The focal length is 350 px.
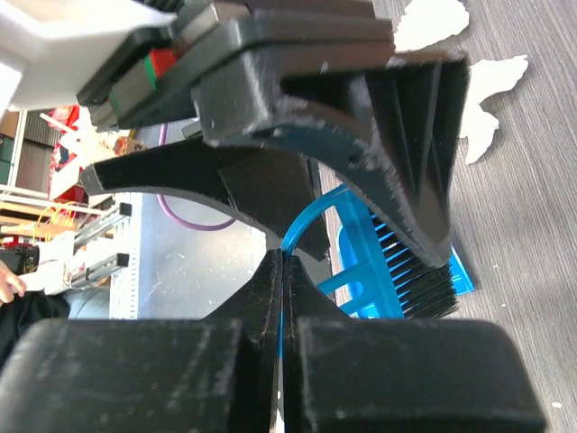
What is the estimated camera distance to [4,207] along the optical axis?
2.552 m

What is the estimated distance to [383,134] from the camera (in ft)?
0.340

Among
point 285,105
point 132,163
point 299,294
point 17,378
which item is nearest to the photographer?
point 17,378

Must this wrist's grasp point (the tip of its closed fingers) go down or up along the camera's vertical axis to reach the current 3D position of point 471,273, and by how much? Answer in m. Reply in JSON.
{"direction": "down", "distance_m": 0.036}

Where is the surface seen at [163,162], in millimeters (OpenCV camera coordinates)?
(-50, -21, 138)

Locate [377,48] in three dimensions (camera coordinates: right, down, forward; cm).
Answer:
(2.3, -4.4, 9.2)

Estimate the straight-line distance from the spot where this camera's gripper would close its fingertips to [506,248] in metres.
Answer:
0.258

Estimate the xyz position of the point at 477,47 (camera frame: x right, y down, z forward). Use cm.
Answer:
(19.5, -17.6, 36.4)

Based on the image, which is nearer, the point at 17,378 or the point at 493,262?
the point at 17,378

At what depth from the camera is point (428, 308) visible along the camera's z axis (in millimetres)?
184

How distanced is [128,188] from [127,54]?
5.8 cm

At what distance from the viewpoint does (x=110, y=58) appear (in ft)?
0.288

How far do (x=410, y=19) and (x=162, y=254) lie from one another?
55.8 centimetres

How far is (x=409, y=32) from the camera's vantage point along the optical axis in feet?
1.374

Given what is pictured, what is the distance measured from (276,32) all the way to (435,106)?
0.063 m

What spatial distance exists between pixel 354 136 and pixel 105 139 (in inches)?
32.42

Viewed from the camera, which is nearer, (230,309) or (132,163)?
(230,309)

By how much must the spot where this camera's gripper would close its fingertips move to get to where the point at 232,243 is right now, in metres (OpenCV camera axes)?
(-0.087, 0.024, 0.404)

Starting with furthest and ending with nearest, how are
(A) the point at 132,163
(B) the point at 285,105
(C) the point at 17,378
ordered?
(A) the point at 132,163
(B) the point at 285,105
(C) the point at 17,378

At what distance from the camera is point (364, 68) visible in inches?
3.42

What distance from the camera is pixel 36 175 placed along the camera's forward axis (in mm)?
3069

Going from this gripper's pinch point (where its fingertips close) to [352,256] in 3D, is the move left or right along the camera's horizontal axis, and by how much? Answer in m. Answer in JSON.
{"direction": "right", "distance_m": 0.033}

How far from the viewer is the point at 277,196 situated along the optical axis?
176mm

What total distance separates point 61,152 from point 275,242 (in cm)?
349.9

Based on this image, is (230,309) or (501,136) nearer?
(230,309)

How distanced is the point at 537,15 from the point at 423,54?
33.7cm

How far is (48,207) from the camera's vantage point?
275.5cm
